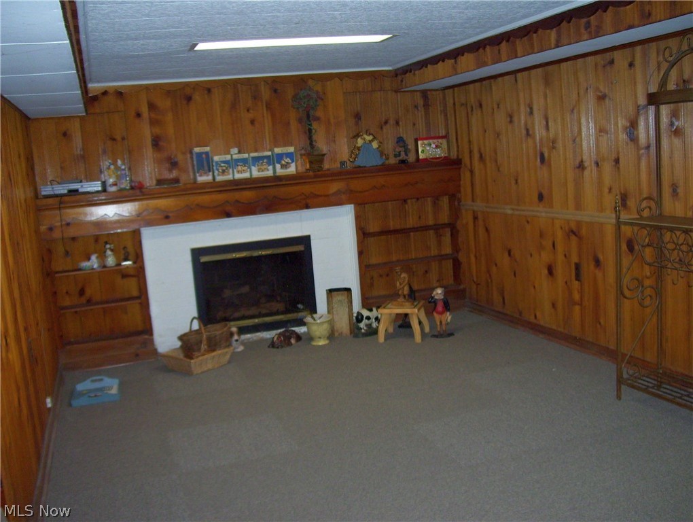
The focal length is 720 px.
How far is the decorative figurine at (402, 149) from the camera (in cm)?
597.0
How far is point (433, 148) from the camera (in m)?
6.46
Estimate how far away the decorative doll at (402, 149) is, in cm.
597.0
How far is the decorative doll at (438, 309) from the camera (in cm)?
574.2
